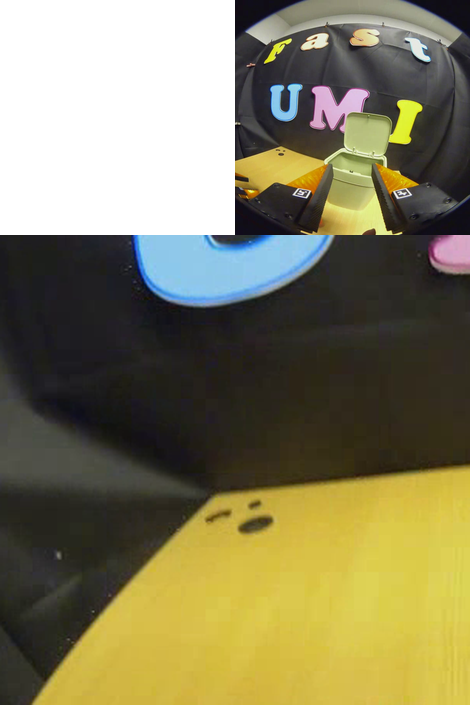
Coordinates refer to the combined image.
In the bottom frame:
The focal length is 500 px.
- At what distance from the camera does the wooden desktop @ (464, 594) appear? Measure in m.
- 0.399 metres, roughly.
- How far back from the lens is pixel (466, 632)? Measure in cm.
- It's about 34.9 centimetres away.
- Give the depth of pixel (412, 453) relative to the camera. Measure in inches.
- Its depth is about 26.7 inches.
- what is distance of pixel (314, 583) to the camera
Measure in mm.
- 513 millimetres or so.
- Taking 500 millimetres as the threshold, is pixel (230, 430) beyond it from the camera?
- Yes
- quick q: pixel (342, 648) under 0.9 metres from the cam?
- Yes
